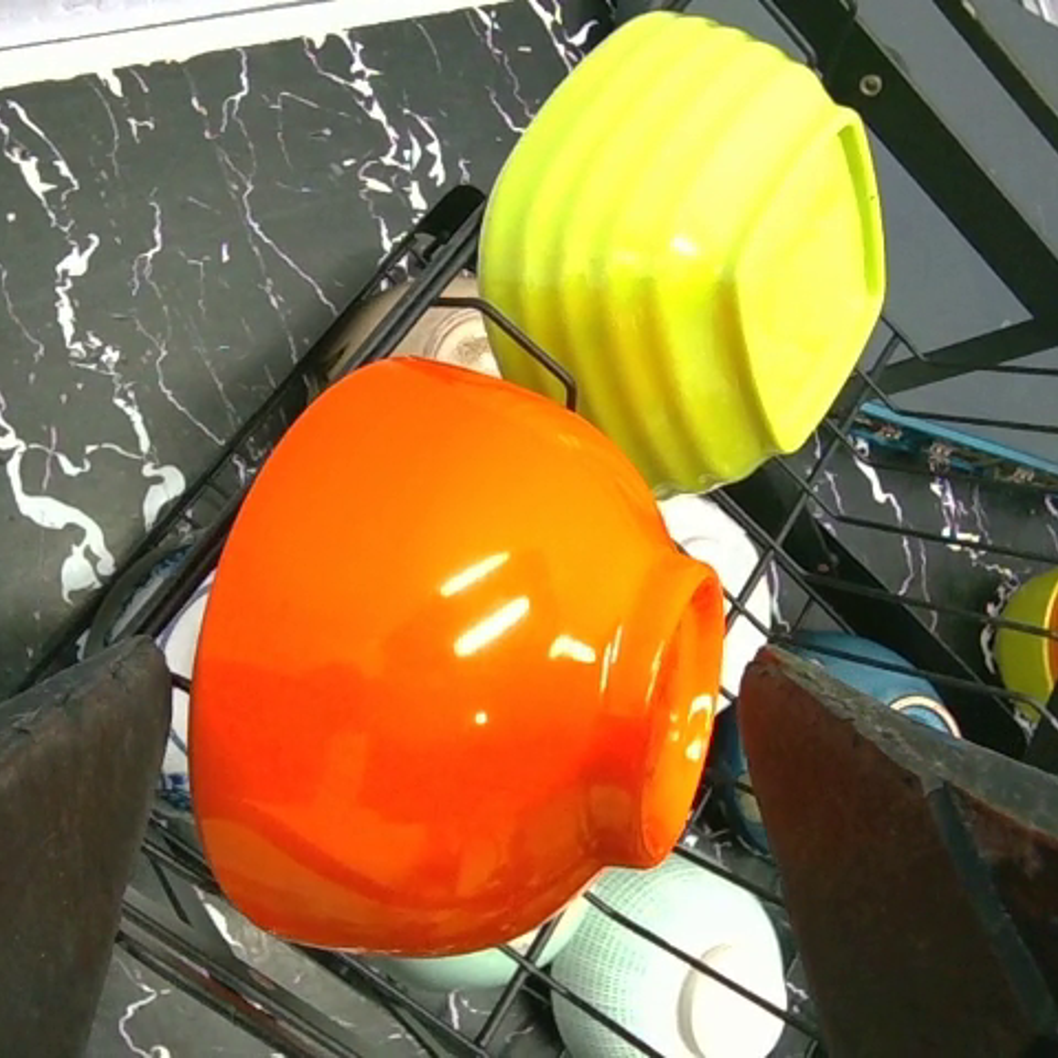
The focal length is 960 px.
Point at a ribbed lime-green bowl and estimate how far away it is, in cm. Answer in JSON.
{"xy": [675, 243], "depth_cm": 17.7}
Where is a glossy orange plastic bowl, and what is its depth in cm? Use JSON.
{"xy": [433, 640], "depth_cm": 13.2}
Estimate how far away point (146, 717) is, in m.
0.137
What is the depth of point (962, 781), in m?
0.086
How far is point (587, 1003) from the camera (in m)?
0.394
